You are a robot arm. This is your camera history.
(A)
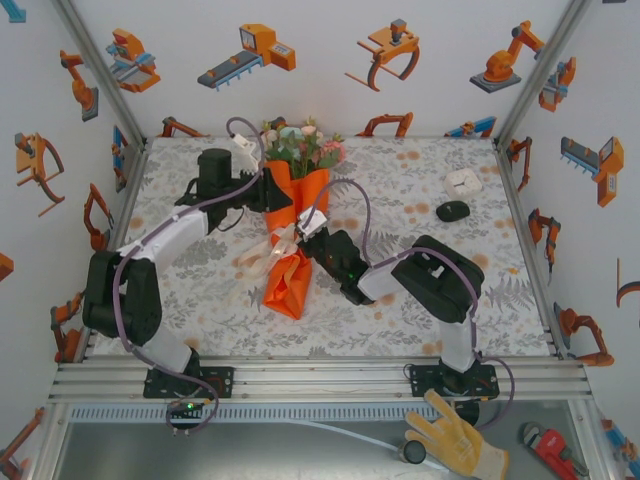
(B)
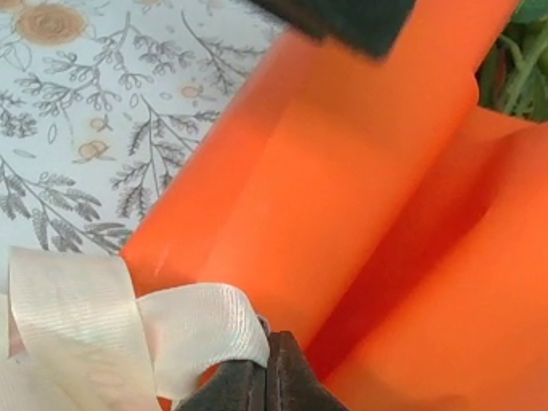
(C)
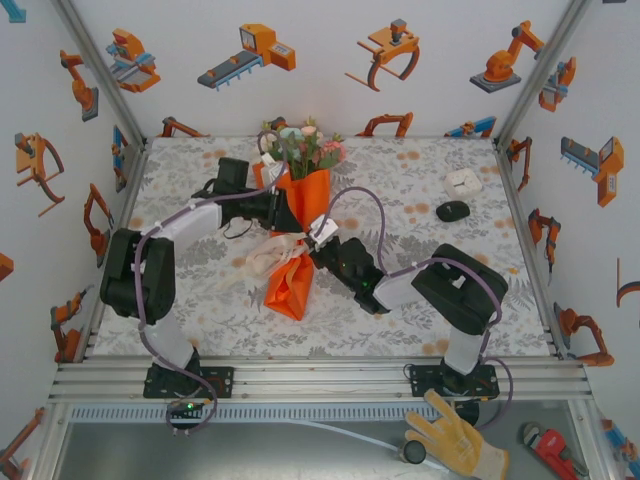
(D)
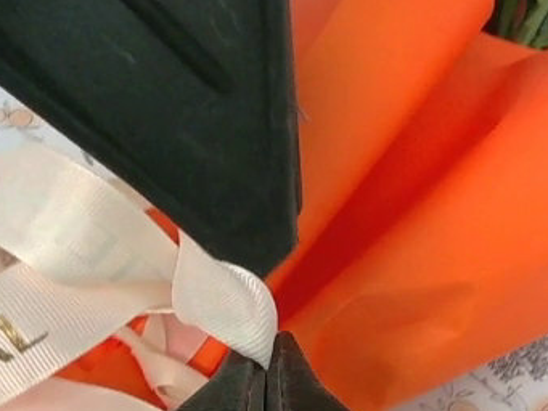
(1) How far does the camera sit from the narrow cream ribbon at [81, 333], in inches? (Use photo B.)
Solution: The narrow cream ribbon at [81, 333] has a depth from the camera of 5.1 inches.
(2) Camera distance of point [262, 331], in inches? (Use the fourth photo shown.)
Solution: From where the picture was taken, point [262, 331] is about 5.0 inches away.
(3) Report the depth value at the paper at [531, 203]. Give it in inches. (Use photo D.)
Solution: Relative to the camera, the paper at [531, 203] sits at a depth of 8.2 inches.
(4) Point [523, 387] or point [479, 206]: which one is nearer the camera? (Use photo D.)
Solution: Point [523, 387] and point [479, 206] differ in depth, and the closer of them is point [479, 206].
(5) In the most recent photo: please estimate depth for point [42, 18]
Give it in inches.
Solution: The range from the camera to point [42, 18] is 4.0 inches.
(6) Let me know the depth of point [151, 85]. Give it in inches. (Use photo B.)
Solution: Relative to the camera, point [151, 85] sits at a depth of 13.9 inches.
